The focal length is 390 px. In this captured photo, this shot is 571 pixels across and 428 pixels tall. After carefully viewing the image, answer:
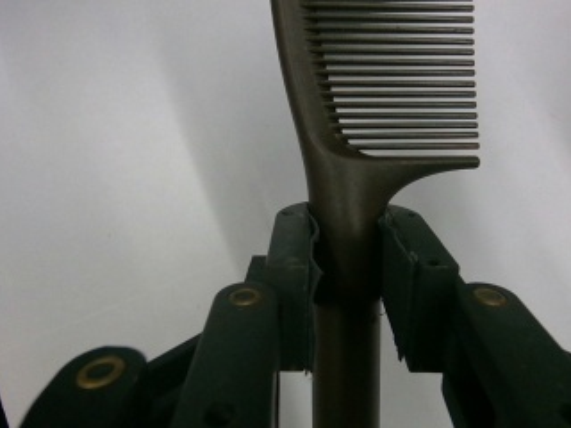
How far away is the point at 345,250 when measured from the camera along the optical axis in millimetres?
81

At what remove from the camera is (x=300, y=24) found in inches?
3.01

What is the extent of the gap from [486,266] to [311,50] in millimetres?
129

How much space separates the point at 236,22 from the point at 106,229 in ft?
0.36

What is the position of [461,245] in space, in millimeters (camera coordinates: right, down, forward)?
(76, 14, 162)

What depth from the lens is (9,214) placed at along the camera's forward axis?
166mm

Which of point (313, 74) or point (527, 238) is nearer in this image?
point (313, 74)

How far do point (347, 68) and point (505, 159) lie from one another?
125 millimetres

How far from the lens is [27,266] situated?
0.16m

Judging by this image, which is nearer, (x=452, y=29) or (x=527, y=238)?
(x=452, y=29)

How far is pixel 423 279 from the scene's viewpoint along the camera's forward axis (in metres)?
0.07

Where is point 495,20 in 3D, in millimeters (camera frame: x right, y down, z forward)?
(102, -95, 181)

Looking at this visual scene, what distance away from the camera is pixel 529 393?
0.04m

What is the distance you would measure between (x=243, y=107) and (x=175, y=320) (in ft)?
0.31

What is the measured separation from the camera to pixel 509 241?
0.16 meters

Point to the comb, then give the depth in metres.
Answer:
(382, 88), 0.081 metres

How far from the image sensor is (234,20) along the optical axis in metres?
0.18

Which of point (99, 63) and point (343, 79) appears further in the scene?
point (99, 63)
